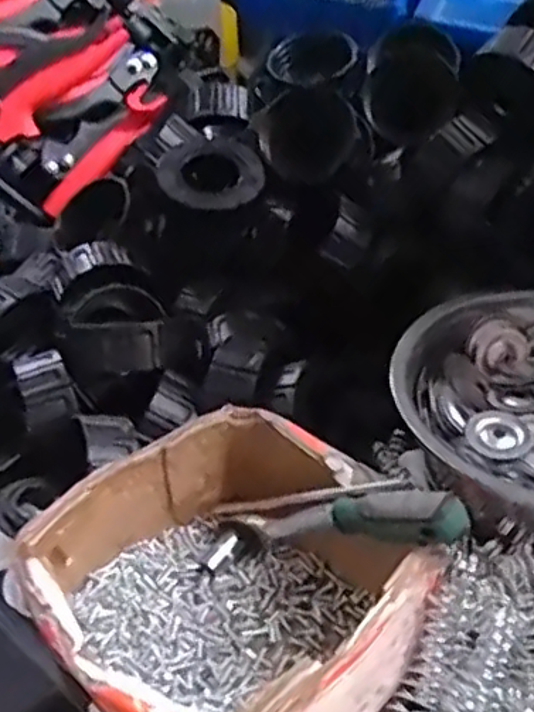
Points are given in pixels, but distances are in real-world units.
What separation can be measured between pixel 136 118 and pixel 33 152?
9.4 cm

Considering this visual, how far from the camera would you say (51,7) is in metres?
0.729

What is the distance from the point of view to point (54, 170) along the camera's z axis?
27.75 inches

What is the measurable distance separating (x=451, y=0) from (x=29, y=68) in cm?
34.2

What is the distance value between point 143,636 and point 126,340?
0.537 ft

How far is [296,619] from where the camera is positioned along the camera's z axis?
0.405m

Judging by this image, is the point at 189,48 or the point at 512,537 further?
the point at 189,48

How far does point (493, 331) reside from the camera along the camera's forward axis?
50.6cm

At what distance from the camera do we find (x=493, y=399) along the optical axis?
48.4 centimetres

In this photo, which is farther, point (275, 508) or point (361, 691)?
point (275, 508)

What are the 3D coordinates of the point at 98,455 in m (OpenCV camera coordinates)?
(-0.085, 0.050, 0.416)

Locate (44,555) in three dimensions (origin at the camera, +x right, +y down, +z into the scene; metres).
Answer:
(-0.098, 0.088, 0.363)

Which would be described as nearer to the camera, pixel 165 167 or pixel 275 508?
pixel 275 508

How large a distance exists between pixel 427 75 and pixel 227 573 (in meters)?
0.373

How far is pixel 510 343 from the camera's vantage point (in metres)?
0.508

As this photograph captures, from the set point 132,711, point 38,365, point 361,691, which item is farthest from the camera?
point 38,365

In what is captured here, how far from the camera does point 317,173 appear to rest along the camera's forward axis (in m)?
0.532

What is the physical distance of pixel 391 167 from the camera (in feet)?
1.788

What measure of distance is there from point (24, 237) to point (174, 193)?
144 mm

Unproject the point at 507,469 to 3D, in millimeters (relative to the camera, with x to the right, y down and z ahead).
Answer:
(129, 61, 433)

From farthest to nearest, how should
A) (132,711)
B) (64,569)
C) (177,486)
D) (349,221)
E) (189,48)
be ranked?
1. (189,48)
2. (349,221)
3. (177,486)
4. (64,569)
5. (132,711)

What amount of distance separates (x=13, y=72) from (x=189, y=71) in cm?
14.4

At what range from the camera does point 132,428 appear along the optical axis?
435 mm
